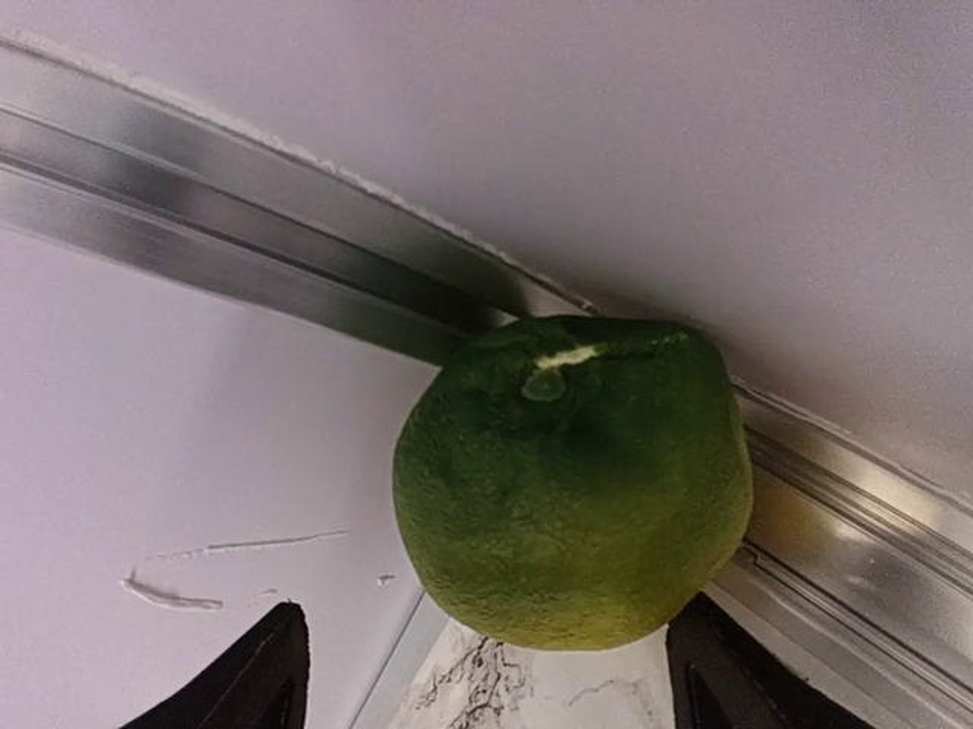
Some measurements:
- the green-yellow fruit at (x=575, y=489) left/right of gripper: Right.
